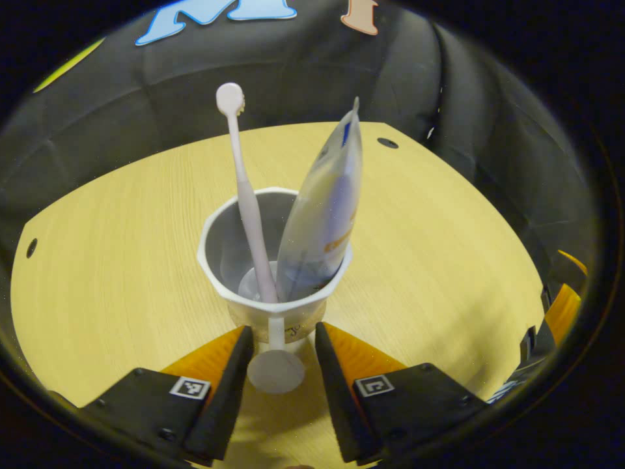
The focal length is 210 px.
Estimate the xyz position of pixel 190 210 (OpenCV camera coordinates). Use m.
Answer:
(-0.145, -0.035, 0.218)

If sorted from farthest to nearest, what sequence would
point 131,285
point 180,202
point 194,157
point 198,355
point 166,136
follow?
point 166,136, point 194,157, point 180,202, point 131,285, point 198,355

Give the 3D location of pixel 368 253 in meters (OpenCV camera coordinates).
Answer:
(0.059, 0.021, 0.214)

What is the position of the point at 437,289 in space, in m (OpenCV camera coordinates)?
(0.144, 0.067, 0.199)

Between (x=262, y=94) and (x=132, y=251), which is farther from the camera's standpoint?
(x=262, y=94)

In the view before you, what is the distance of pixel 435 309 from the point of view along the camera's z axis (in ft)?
0.605

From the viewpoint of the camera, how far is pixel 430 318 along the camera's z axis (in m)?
0.178

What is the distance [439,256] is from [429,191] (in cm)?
14.5

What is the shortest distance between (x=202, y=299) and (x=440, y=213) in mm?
337

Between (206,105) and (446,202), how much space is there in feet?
1.821

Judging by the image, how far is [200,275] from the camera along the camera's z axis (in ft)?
0.560

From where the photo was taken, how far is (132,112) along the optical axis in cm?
26.2

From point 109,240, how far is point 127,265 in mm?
62

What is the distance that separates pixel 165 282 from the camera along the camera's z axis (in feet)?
0.530

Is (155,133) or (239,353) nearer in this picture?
(239,353)

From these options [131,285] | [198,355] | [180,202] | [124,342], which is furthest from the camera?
[180,202]

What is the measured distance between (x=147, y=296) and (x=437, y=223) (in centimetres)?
37.1

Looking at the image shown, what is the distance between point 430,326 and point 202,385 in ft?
0.686

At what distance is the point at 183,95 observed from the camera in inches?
12.05

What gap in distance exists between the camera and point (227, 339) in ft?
0.341

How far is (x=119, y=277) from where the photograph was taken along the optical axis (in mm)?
150

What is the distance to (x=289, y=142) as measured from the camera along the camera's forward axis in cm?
33.9
